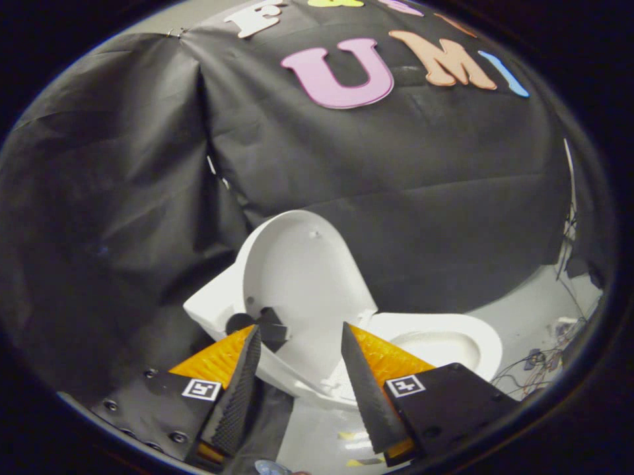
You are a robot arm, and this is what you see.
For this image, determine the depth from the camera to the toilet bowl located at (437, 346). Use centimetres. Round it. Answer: 44
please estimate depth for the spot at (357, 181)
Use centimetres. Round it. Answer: 64
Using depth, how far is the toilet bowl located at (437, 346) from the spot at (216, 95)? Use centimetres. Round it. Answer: 108
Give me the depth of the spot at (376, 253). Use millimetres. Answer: 733
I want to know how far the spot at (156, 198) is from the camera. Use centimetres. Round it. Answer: 38
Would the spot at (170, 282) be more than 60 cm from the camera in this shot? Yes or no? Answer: No.
